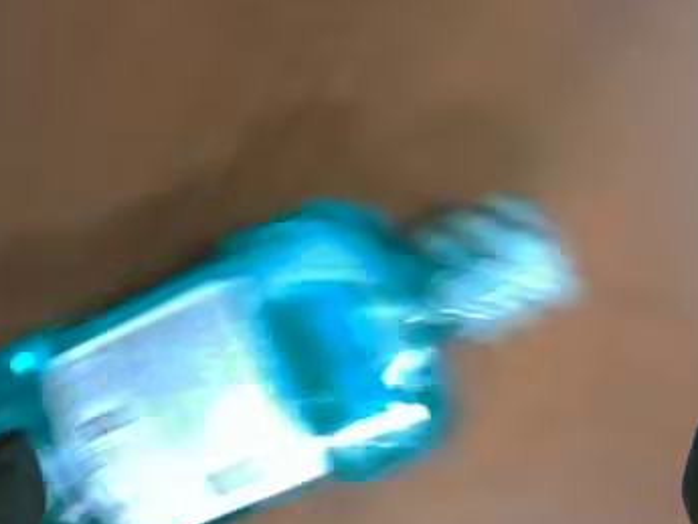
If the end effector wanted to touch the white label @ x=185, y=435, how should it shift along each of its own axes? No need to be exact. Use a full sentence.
Move 47 mm to the left, 52 mm down and 60 mm forward.
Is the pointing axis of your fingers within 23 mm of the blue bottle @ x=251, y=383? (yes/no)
no
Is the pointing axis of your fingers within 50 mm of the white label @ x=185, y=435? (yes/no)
no
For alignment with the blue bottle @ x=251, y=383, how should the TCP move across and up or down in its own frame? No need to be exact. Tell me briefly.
Shift 29 mm to the left and 38 mm down.
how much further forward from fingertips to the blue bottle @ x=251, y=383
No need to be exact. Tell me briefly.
About 65 mm, forward only.
